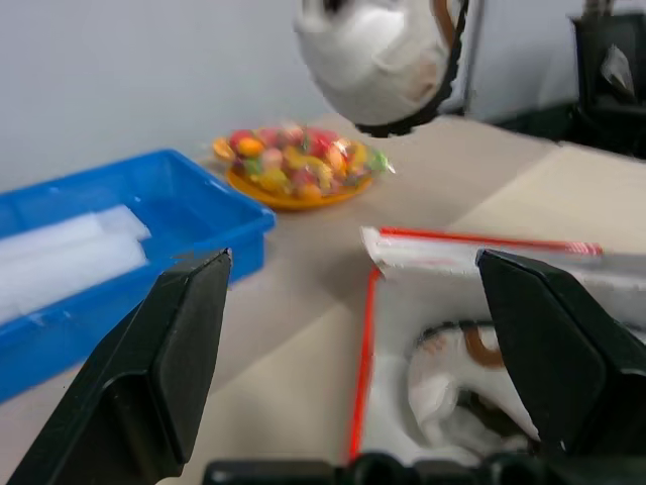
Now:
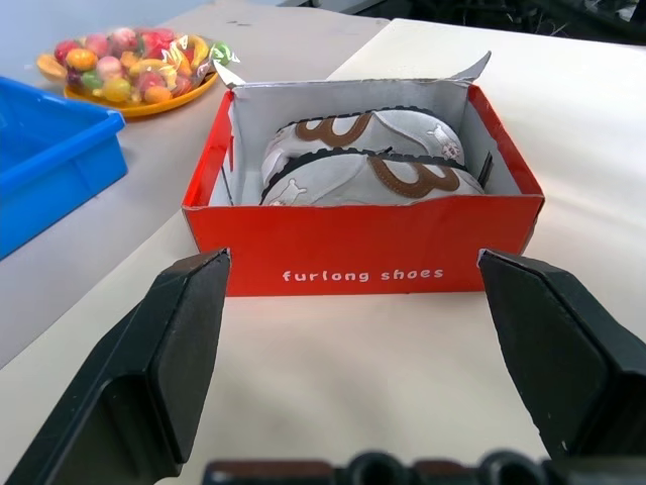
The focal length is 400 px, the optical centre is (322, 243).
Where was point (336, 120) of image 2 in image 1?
hidden
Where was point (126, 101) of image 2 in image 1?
[278, 192]
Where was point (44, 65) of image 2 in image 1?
[218, 147]
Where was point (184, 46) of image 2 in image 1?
[344, 150]
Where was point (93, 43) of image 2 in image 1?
[264, 136]
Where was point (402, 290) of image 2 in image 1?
out of view
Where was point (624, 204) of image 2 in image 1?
out of view
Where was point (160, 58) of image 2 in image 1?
[321, 157]
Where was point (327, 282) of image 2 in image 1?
out of view
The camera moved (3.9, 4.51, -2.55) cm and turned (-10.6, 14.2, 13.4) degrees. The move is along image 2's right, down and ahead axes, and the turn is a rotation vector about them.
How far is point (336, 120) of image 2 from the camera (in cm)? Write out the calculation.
Match in image 1: hidden, so can't triangulate
Estimated depth ≈ 30.0 cm
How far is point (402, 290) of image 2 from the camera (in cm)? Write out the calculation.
Match in image 1: out of view, so can't triangulate
Estimated depth ≈ 25.0 cm
